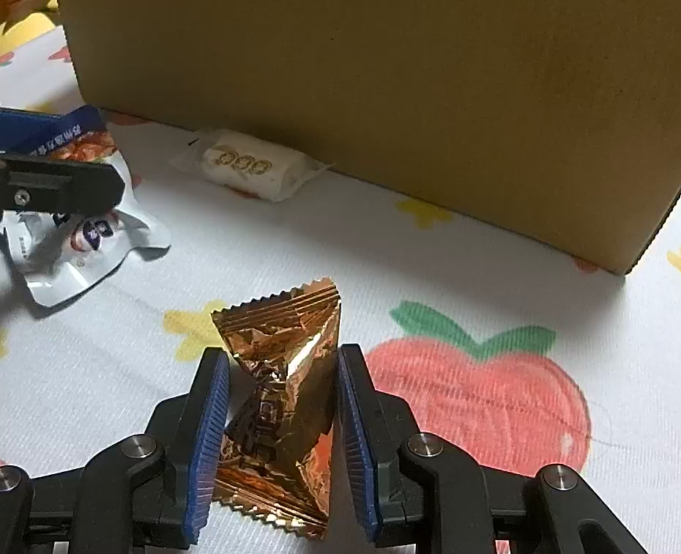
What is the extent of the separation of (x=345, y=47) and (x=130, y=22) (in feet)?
0.349

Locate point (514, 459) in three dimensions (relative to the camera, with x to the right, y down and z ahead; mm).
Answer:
(50, 52, 114)

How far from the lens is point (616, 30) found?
0.099 metres

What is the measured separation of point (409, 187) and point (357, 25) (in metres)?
0.069

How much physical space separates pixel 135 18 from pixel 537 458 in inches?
9.05

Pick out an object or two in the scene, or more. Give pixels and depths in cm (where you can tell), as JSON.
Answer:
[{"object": "cardboard box", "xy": [389, 70], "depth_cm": 14.3}, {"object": "strawberry-print cloth", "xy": [660, 422]}]

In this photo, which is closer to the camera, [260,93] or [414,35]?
[414,35]

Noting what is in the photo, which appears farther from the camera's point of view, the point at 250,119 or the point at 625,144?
the point at 250,119

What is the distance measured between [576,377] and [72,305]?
17.1cm

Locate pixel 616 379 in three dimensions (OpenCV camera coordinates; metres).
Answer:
(0.096, 0.036, 0.132)

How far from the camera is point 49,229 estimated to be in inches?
5.45

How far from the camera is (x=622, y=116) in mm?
118

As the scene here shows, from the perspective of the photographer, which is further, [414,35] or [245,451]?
[414,35]

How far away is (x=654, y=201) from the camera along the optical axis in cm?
13.2

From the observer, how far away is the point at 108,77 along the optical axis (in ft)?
0.657

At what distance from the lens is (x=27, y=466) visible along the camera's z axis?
0.096 m

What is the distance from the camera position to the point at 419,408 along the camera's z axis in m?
0.123

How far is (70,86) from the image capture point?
24.5 cm
